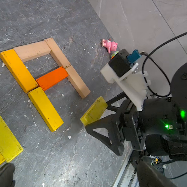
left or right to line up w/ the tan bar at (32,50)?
Left.
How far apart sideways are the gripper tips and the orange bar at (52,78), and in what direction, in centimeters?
5.8 centimeters to the left.
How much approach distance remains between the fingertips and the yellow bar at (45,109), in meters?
Around 0.168 meters.
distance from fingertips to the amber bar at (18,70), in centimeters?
Around 23.2 centimeters.
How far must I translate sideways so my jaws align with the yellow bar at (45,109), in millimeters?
64 millimeters to the left.
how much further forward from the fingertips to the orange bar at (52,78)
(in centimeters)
Around 23.2 centimeters.
